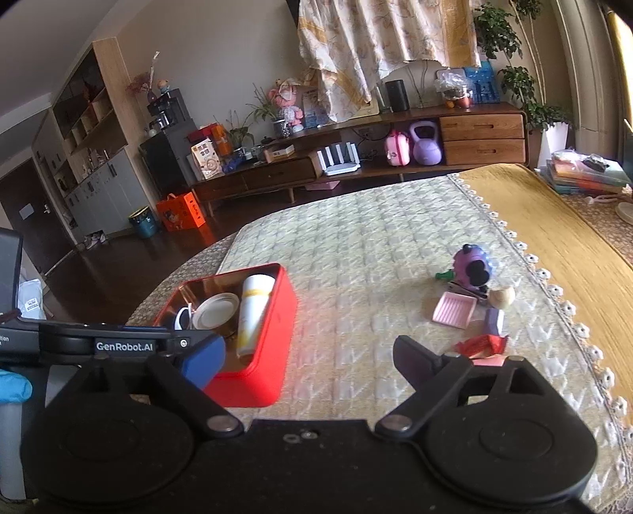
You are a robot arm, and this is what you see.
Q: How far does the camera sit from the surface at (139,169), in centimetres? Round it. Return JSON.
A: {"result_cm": 248}
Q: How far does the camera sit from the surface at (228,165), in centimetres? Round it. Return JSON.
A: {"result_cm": 213}
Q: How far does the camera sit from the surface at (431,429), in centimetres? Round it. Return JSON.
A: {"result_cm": 5}
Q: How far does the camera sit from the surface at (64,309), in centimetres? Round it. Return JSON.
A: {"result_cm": 210}
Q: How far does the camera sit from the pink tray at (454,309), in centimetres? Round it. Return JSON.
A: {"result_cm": 30}
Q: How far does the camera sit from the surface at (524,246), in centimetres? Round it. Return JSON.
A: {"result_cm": 35}
